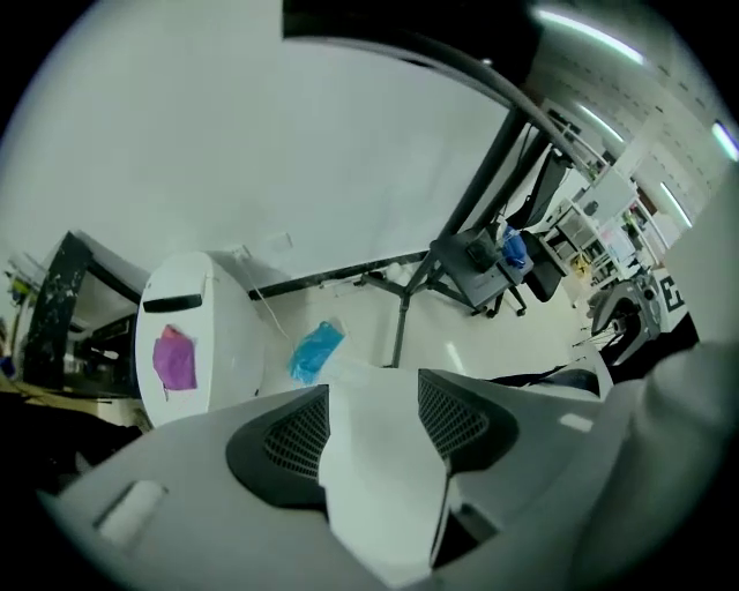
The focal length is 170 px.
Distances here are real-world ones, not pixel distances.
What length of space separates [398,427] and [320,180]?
1135 millimetres

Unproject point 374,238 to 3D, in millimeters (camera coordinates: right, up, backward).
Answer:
(10, 267, -870)

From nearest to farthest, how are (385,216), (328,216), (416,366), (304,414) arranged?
(304,414) < (328,216) < (385,216) < (416,366)

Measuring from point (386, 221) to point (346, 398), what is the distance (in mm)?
897

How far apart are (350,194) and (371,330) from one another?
0.695 meters

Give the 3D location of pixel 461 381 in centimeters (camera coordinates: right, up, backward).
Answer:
(4.8, -4.9, -8.1)

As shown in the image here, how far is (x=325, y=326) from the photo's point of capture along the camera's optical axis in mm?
846

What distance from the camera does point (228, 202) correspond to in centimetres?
42.5

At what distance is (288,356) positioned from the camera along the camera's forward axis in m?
0.827

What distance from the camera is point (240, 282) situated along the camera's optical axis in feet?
2.417

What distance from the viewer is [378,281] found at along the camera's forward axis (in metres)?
1.007

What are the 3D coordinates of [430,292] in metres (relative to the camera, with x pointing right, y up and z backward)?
(0.388, -0.016, -1.144)

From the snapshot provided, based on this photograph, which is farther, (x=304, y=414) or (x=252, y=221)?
(x=252, y=221)

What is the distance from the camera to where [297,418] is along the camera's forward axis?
71 millimetres

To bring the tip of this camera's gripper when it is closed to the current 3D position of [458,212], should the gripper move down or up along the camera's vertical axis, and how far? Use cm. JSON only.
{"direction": "up", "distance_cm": 29.8}

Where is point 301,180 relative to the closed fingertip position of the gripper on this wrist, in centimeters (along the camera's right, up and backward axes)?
(-23.7, 40.9, -37.7)

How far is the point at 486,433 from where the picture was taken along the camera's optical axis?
0.165 feet

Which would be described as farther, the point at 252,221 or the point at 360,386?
the point at 360,386

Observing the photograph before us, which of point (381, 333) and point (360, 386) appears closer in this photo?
point (360, 386)

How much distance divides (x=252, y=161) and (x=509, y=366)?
1.701 metres

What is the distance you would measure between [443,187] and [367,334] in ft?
2.781

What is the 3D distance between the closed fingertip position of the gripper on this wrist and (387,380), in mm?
859

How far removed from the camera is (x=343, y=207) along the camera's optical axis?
645 mm

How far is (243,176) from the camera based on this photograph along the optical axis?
0.384 meters

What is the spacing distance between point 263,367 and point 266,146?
930 millimetres

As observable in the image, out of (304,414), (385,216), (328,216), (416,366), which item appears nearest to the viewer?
(304,414)

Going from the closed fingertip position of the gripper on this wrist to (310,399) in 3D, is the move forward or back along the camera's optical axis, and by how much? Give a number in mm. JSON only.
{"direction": "back", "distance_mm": 26}
